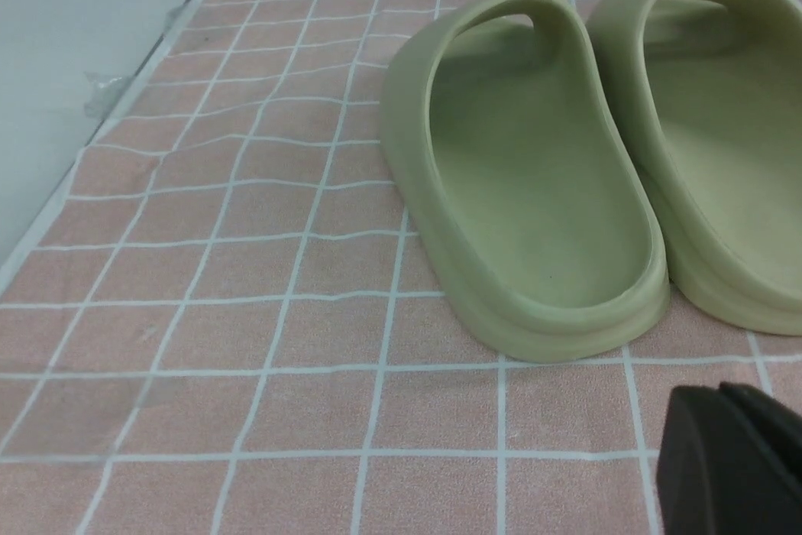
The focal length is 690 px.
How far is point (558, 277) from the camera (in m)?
0.273
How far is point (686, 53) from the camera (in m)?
0.374
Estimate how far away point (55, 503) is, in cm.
24.8
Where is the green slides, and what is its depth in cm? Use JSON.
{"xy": [533, 184], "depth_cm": 31.6}
